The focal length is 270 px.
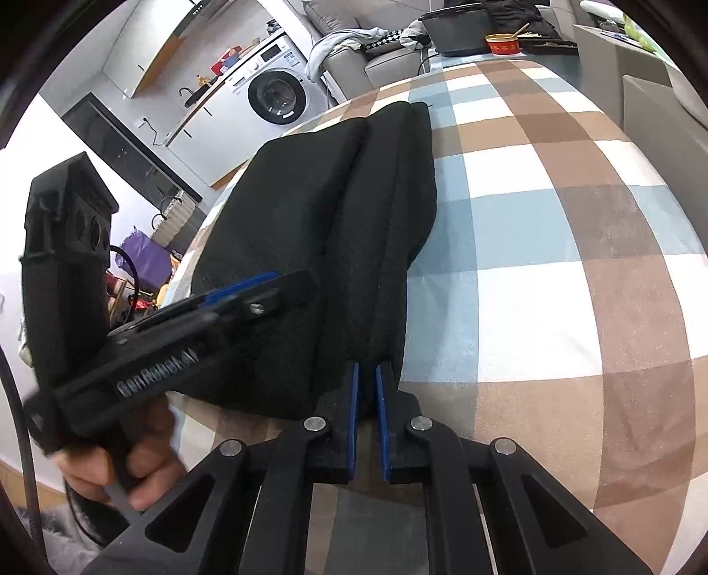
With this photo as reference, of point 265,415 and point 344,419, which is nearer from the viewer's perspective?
point 344,419

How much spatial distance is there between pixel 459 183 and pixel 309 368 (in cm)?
17.4

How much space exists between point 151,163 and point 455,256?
11.753ft

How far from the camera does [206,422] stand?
20.3 centimetres

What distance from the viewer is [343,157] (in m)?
0.228

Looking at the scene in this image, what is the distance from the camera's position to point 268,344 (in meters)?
0.160

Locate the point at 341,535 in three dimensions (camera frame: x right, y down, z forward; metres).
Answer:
(-0.012, 0.124, 0.106)

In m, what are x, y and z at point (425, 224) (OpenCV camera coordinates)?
(0.043, -0.057, 0.179)

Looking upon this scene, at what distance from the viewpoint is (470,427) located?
0.361 feet

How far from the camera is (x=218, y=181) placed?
2.711 meters

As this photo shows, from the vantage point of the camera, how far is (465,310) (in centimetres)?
13.9

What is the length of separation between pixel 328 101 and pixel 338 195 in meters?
2.005

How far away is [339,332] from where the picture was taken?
0.520 ft

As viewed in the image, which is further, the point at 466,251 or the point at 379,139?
the point at 379,139

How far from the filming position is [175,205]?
50.77 inches

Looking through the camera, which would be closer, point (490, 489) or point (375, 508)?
point (490, 489)

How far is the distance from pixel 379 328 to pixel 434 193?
11.7 centimetres
